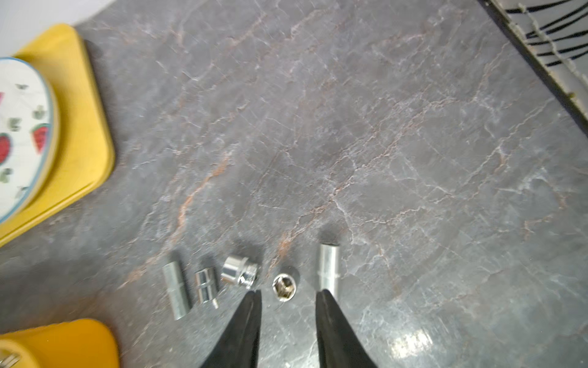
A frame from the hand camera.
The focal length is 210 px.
Suppose the yellow tray at 56,54 gets bumped leftward in the photo. Does that move it toward the centre?
Options: no | yes
no
To get closer to the shorter socket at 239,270, which way should the gripper slide sideways in the camera's view, left or right?
Options: right | left
left
